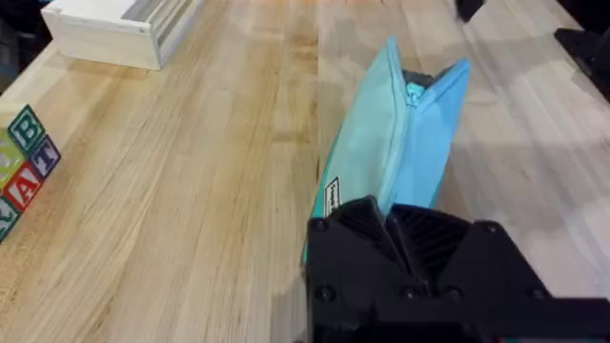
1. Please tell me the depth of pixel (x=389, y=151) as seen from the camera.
About 21.7 centimeters from the camera.
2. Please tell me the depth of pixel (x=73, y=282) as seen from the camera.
About 24.1 centimeters from the camera.
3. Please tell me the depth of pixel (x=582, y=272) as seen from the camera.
About 28.6 centimeters from the camera.
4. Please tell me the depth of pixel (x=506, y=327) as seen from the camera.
About 8.8 centimeters from the camera.
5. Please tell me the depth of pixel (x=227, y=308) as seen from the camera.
About 24.1 centimeters from the camera.
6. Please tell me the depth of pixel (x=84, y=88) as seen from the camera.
About 36.7 centimeters from the camera.
